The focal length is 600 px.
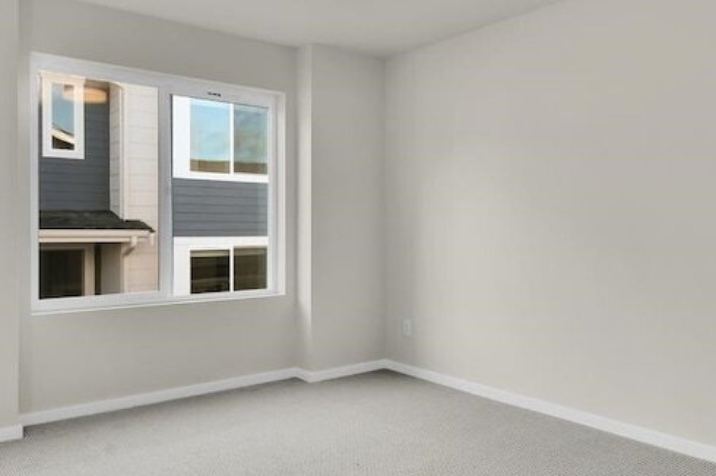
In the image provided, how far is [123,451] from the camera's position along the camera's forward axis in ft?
10.6

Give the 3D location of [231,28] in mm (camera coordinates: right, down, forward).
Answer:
(-898, -1494, 4258)

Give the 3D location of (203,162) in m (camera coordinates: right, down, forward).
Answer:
(-1.14, -0.56, 4.47)

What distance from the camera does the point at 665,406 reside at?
320 cm

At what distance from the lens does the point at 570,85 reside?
12.0 ft

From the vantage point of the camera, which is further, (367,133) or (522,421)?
(367,133)

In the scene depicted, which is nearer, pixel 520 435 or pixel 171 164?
pixel 520 435

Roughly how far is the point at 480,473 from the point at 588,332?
1167mm

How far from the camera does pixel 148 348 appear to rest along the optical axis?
13.4 feet

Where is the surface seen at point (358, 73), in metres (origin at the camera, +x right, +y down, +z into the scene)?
(0.01, -1.35, 4.89)

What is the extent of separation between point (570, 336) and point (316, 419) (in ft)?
5.38

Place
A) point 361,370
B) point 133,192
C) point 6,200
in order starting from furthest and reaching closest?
1. point 361,370
2. point 133,192
3. point 6,200

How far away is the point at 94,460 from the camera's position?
3.11 meters

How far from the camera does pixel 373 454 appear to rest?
10.4ft

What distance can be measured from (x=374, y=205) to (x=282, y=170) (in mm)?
822

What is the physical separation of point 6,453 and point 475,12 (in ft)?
12.3

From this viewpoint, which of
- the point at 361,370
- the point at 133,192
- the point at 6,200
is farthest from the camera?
the point at 361,370

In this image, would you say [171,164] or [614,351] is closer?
[614,351]

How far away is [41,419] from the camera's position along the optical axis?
12.1 ft

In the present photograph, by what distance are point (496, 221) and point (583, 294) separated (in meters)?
0.82

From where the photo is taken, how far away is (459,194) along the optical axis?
4407mm

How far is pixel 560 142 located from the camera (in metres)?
3.71

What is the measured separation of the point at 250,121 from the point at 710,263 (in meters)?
3.30
